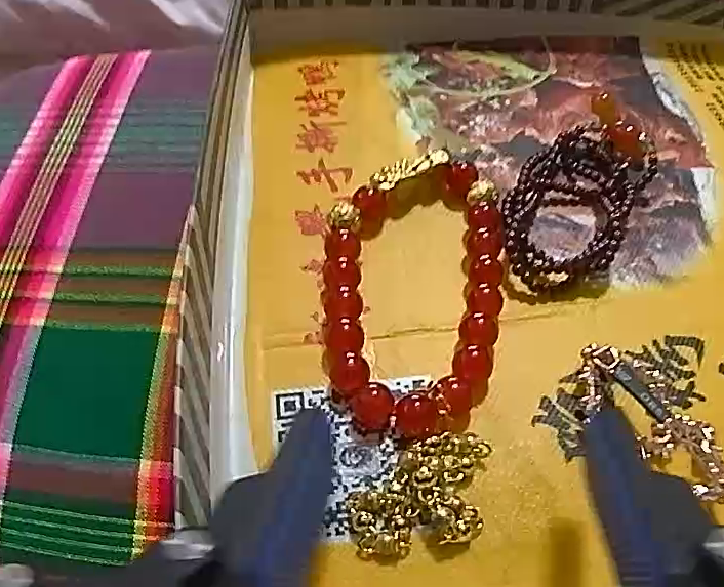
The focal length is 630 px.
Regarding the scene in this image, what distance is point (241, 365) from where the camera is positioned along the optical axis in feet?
0.515

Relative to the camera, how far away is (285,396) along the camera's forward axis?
152 mm

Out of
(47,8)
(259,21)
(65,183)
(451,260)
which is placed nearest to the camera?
(451,260)

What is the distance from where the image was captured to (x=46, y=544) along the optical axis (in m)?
0.130

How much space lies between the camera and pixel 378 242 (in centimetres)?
17.8

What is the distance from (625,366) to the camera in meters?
0.151

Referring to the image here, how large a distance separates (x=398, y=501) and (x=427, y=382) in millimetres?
31

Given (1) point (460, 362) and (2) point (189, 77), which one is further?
(2) point (189, 77)

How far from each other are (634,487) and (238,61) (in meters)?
0.181

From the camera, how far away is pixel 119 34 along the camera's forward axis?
38.7 cm

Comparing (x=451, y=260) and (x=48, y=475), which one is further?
(x=451, y=260)

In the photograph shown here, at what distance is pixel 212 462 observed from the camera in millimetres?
127

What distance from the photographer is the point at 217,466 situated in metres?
0.131

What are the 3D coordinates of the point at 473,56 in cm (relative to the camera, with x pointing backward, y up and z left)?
(-23.6, 9.4, -4.3)

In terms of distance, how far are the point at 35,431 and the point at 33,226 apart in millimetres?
73

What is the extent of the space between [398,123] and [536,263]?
7.4 cm

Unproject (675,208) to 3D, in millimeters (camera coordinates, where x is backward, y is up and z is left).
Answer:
(-186, 27, -101)

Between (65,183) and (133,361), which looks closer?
(133,361)

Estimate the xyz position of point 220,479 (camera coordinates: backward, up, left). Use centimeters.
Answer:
(-13.1, -4.0, 3.1)

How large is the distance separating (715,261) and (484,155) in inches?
3.24

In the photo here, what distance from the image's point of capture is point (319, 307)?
0.546 feet

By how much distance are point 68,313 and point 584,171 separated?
0.535 feet

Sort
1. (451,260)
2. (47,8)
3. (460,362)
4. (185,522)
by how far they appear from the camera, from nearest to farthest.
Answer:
1. (185,522)
2. (460,362)
3. (451,260)
4. (47,8)
